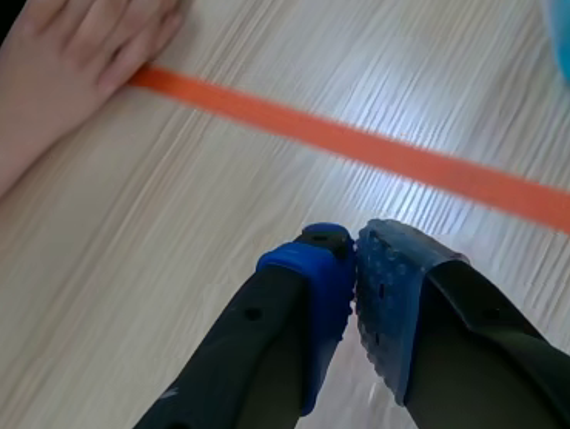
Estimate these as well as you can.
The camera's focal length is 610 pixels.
### How much distance separates the camera from the spot at (110, 216) (inches)?
roughly 15.7 inches

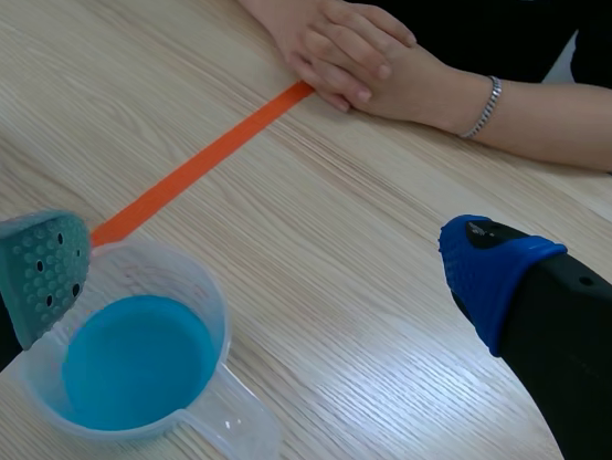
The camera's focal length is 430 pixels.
### How much distance separates the camera from the spot at (103, 147) (inches)?
roughly 14.0 inches

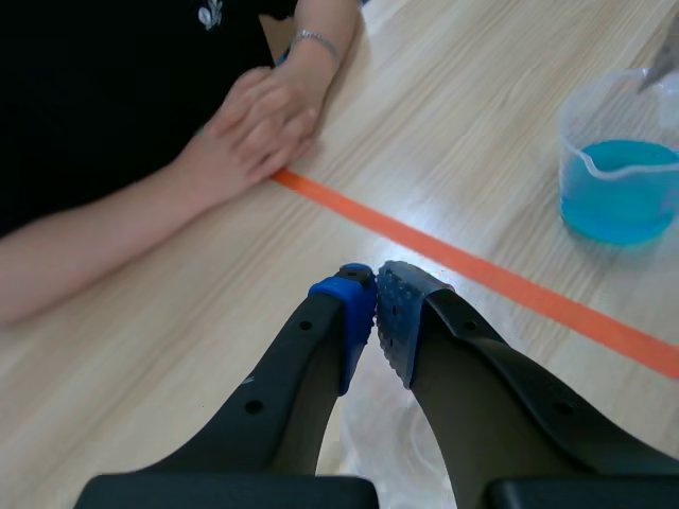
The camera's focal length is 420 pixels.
### How much distance separates the camera from the spot at (626, 381) (inches)?
roughly 9.7 inches

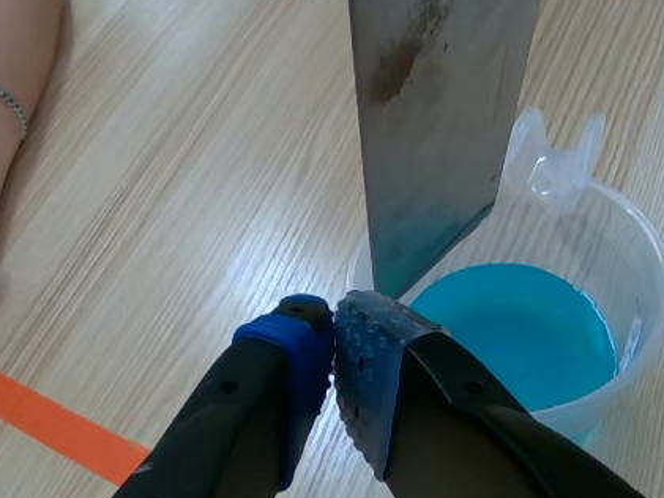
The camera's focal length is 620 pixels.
### How much distance separates the camera from the spot at (590, 144) (inches)?
roughly 12.2 inches

